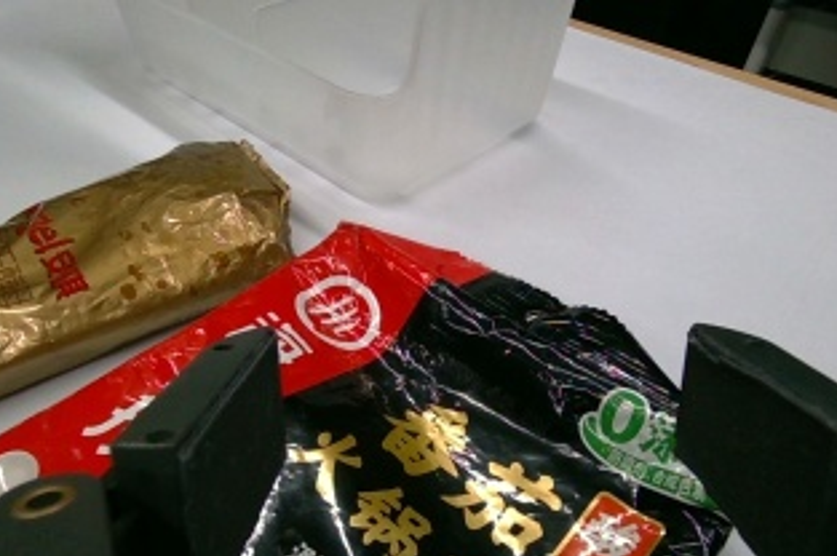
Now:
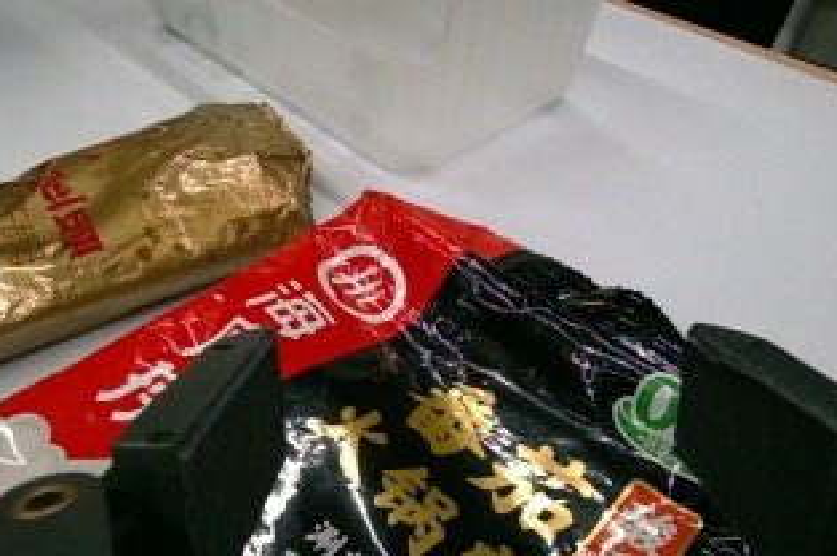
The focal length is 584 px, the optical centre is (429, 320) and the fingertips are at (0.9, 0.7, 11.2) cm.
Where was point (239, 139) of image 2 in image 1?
[219, 177]
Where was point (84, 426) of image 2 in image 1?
[70, 461]
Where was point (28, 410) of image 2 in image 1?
[16, 447]
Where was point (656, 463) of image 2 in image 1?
[621, 476]
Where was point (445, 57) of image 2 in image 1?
[416, 89]
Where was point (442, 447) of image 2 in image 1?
[416, 468]
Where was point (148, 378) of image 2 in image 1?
[132, 412]
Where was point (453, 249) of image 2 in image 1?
[423, 276]
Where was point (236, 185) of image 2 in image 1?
[217, 222]
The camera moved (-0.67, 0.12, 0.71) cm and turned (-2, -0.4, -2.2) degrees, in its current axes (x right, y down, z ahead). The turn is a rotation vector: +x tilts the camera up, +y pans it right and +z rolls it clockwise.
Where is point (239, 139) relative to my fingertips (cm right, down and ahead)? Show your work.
In image 1: (219, 177)
Lens distortion: small, but the point shifts too little to triangulate reliably
Depth: about 20.8 cm
Right of the camera = (x - centre x) * depth / focal length = (239 - 429) * 20.8 / 584 = -6.8 cm
Down from the camera = (y - centre y) * depth / focal length = (139 - 320) * 20.8 / 584 = -6.4 cm
From the fingertips = (right, down, depth) - fingertips = (-6.8, -6.4, 20.8) - (0.9, 0.7, 11.2) = (-7.7, -7.1, 9.6) cm
Between the fingers? no
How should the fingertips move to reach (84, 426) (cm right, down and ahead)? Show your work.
In image 1: (70, 461)
Lens distortion: small, but the point shifts too little to triangulate reliably
Depth: about 12.3 cm
Right of the camera = (x - centre x) * depth / focal length = (84 - 429) * 12.3 / 584 = -7.3 cm
Down from the camera = (y - centre y) * depth / focal length = (426 - 320) * 12.3 / 584 = 2.2 cm
From the fingertips = (right, down, depth) - fingertips = (-7.3, 2.2, 12.3) - (0.9, 0.7, 11.2) = (-8.2, 1.5, 1.1) cm
Between the fingers? no
